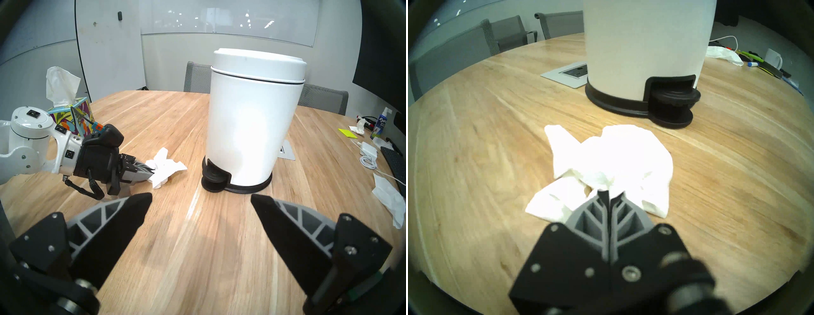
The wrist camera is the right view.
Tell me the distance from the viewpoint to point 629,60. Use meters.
0.158 m
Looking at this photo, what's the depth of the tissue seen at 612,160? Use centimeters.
12.8 cm
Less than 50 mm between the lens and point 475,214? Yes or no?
No
